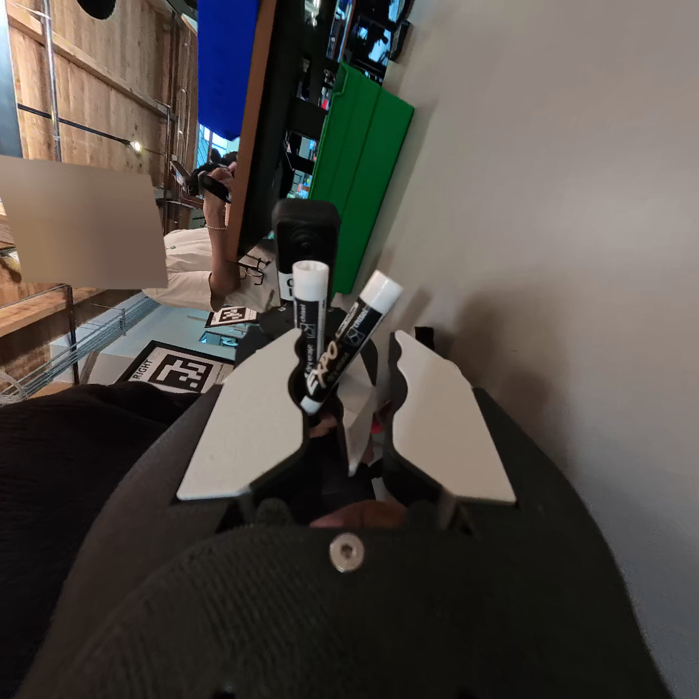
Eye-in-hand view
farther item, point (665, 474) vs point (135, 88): Point (135, 88).
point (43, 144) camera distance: 292.4 centimetres.
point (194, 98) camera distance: 495.6 centimetres.
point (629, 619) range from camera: 4.7 centimetres.
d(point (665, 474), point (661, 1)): 17.1 centimetres.
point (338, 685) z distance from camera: 3.8 centimetres.
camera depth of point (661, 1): 11.1 centimetres.
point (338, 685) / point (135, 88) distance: 579.6 centimetres.
